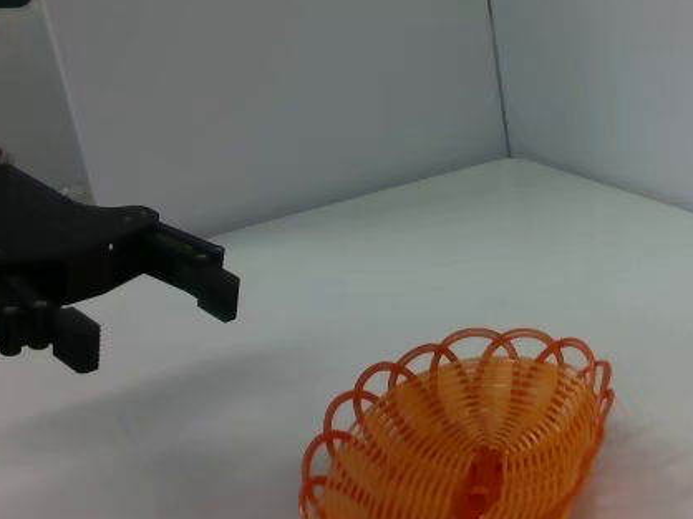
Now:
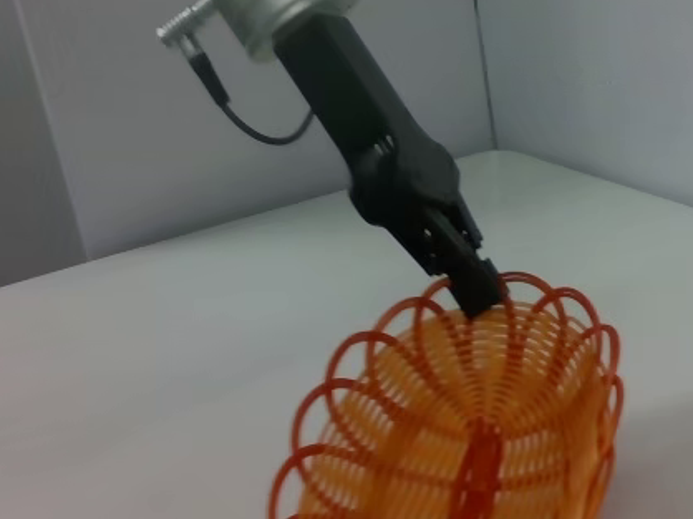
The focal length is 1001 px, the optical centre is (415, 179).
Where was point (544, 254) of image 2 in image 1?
[556, 261]
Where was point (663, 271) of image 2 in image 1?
[673, 278]
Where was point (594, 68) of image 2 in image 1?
[605, 79]
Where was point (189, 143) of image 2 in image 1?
[208, 151]
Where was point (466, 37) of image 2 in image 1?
[479, 47]
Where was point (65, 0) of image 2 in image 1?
[89, 12]
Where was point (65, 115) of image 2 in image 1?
[88, 124]
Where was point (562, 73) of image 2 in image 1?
[574, 84]
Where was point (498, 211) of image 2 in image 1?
[510, 219]
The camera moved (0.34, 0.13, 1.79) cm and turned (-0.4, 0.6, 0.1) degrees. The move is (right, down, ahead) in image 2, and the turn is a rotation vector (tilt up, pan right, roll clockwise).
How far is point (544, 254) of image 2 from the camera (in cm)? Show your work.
Same point in image 1: (556, 261)
Lens distortion: small
Corrected for the turn = (556, 261) rotated by (0.4, -0.6, -0.1) degrees = (545, 254)
Disparity in x = 545 - 544 = 1 px, too small to triangulate
Depth ≈ 70.4 cm
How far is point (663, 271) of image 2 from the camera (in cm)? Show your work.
Same point in image 1: (673, 278)
Lens distortion: small
Corrected for the turn = (673, 278) rotated by (0.4, -0.6, -0.1) degrees = (662, 270)
Disparity in x = 662 - 663 = -1 px, too small to triangulate
Depth ≈ 64.4 cm
